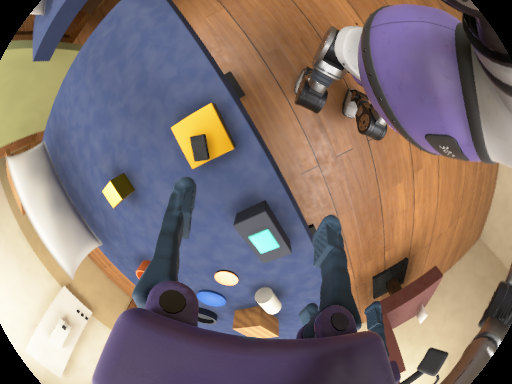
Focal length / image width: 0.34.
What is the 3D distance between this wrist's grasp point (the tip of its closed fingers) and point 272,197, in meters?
0.257

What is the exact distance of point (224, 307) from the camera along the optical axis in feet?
2.073

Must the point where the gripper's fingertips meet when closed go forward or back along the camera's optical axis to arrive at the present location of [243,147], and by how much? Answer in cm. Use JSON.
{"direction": "forward", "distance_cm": 20.9}

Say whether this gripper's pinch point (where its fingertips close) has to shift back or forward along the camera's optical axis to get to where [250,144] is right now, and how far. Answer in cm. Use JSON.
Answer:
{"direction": "forward", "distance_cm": 20.6}

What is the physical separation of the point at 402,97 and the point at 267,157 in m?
0.296

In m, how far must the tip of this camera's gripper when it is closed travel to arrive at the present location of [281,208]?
0.273

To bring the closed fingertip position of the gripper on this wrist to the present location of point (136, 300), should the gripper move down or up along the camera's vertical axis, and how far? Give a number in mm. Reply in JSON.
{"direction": "down", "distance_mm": 23}

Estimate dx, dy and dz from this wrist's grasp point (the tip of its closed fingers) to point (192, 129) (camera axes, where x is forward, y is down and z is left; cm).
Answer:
(16.9, -13.6, 12.5)

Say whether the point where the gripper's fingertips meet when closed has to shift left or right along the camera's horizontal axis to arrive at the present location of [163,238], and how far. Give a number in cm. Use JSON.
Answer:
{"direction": "left", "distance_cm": 4.6}

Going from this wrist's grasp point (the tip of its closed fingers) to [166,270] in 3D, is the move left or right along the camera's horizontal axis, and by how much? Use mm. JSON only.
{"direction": "left", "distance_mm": 38}

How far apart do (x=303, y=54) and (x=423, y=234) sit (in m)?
2.302

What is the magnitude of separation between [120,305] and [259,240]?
3.646 meters

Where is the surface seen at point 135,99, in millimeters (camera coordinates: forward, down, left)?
(297, -217, 282)

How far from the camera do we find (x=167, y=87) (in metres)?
0.290

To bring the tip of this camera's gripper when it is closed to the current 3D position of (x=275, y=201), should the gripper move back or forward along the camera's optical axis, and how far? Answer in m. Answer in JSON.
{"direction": "forward", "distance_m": 0.259}

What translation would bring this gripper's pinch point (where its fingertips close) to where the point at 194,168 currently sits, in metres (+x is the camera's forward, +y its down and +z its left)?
(0.233, -0.068, 0.140)

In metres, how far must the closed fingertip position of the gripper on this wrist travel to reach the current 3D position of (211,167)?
0.260

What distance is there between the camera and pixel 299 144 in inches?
42.07

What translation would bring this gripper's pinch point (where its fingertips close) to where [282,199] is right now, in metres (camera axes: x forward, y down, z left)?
(0.256, 0.001, -0.058)

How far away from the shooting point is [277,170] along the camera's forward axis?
41.8 cm
